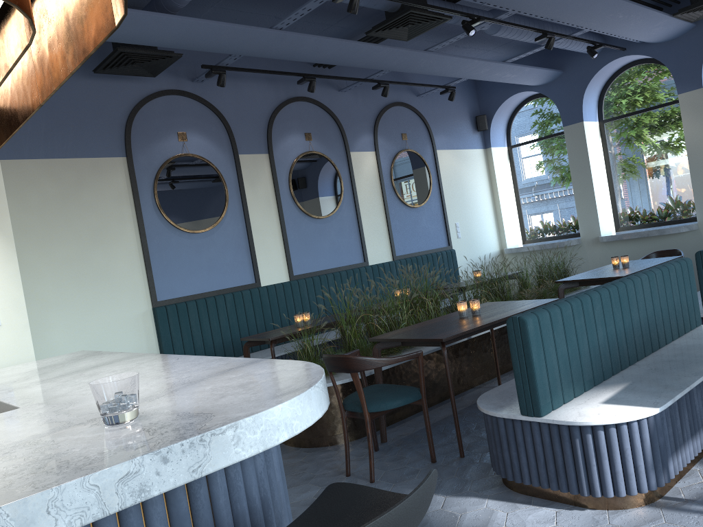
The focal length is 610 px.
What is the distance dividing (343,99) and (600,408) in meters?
6.05

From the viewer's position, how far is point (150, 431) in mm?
1268

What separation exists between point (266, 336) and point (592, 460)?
10.7 ft

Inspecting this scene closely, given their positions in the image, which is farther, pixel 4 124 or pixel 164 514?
pixel 4 124

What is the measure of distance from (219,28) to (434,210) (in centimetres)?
475

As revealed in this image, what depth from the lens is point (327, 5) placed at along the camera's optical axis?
6226 mm

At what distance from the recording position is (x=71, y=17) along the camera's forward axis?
212 centimetres

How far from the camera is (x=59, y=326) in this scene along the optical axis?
5.52m

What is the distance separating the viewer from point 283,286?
23.3 ft

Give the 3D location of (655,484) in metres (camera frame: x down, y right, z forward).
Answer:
(1.02, 1.40, 2.81)

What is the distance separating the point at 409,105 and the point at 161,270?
15.0ft

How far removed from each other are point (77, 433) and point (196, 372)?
0.59m

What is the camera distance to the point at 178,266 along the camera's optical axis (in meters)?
6.34

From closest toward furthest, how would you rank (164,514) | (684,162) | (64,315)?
(164,514) < (64,315) < (684,162)

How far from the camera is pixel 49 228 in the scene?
5.54 meters

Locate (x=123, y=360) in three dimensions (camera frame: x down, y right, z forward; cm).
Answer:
(41, -96, 257)

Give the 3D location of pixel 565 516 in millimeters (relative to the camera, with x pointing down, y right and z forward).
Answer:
(1191, 1007, 2867)

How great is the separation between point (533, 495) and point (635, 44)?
7.12 metres

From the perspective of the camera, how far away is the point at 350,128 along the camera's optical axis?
8.13 meters

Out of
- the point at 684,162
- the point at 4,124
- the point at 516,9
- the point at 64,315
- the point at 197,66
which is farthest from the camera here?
the point at 684,162

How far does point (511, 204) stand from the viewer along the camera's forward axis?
10290 mm

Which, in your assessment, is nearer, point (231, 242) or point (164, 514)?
point (164, 514)
